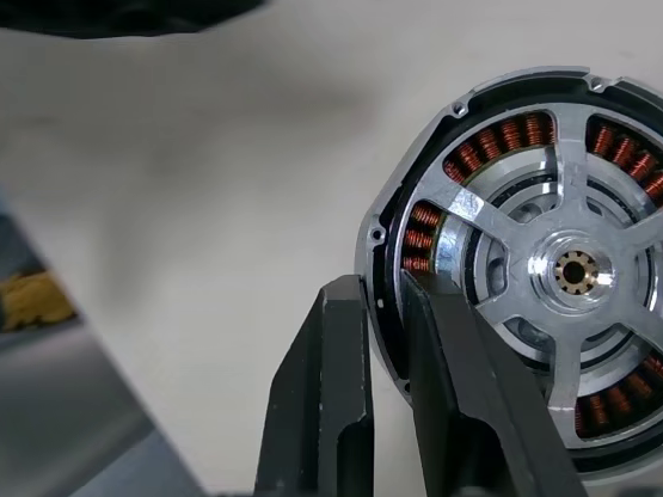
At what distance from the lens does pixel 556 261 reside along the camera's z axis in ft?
0.302

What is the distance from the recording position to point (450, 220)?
9.8 centimetres

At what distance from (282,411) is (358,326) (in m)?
0.019

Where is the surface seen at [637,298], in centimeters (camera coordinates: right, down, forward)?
(6.1, 1.0, 9.3)

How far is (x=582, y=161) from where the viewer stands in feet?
0.306

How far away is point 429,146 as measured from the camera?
0.101 meters

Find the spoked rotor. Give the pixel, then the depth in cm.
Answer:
(570, 268), 9.3 cm

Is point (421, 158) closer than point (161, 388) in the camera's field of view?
Yes

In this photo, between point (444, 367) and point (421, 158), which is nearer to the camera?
point (444, 367)

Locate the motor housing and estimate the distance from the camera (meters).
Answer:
(428, 153), 0.101 meters

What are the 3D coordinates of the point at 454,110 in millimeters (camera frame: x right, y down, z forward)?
(26, -29, 99)

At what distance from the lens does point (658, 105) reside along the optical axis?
0.093 metres

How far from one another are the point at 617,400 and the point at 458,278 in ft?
0.133

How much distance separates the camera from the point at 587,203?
98mm

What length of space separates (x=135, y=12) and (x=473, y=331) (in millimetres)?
92

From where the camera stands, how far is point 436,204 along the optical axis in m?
0.098

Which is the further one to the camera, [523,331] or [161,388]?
[161,388]

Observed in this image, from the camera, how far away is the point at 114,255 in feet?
0.512

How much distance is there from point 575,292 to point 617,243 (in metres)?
0.013
